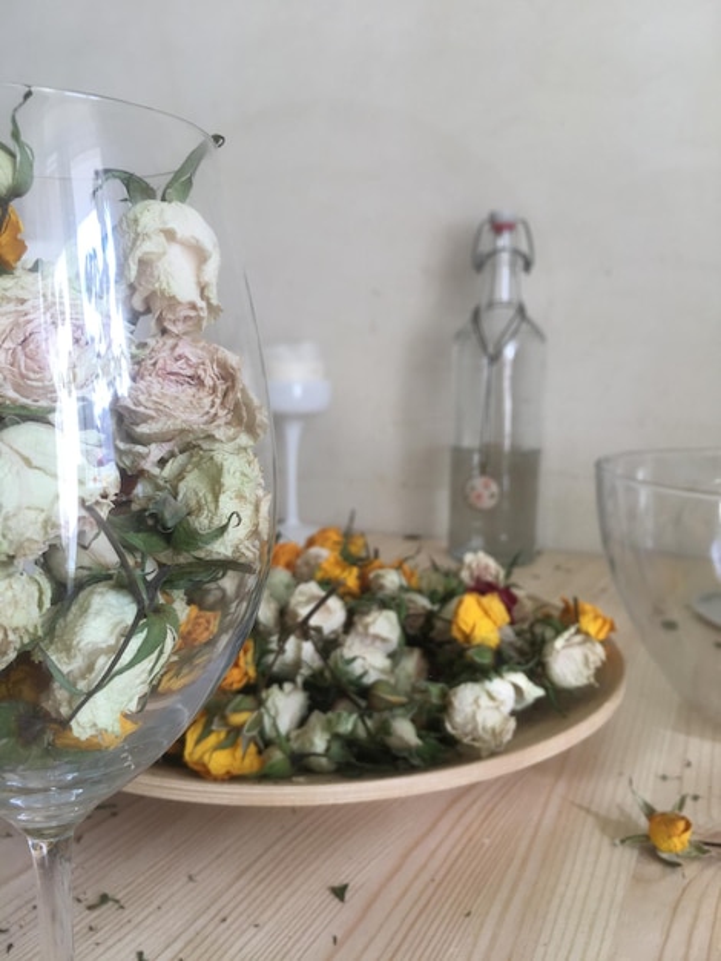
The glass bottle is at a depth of 111.2cm.
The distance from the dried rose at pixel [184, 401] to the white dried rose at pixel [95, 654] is 8.3cm.
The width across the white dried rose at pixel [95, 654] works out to 3.6cm.
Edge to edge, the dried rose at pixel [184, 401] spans 4.1cm.
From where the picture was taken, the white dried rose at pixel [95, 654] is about 40.9cm away.
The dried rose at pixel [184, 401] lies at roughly 41.8cm from the camera.
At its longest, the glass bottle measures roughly 28.3cm.
